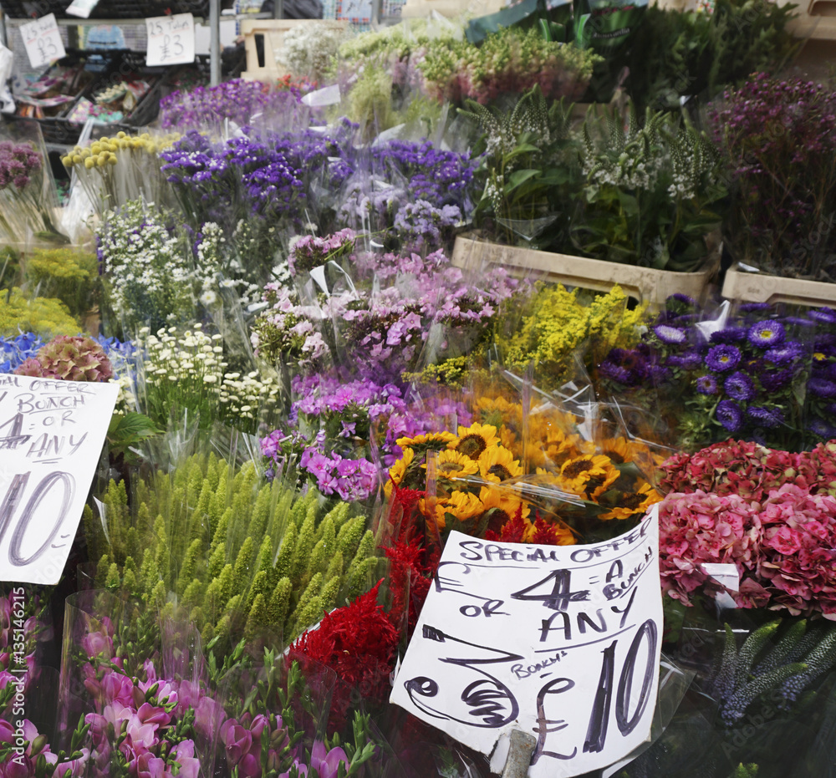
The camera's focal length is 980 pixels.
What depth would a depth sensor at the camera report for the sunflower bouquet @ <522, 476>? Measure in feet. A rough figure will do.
5 feet

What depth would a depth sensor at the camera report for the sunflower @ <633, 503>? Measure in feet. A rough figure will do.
5 feet

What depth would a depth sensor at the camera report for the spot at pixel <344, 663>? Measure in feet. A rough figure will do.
5 feet

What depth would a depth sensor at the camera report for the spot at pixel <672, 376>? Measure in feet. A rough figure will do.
7 feet

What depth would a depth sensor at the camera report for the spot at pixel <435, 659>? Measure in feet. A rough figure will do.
4 feet

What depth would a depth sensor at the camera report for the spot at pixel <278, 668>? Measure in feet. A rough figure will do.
4 feet

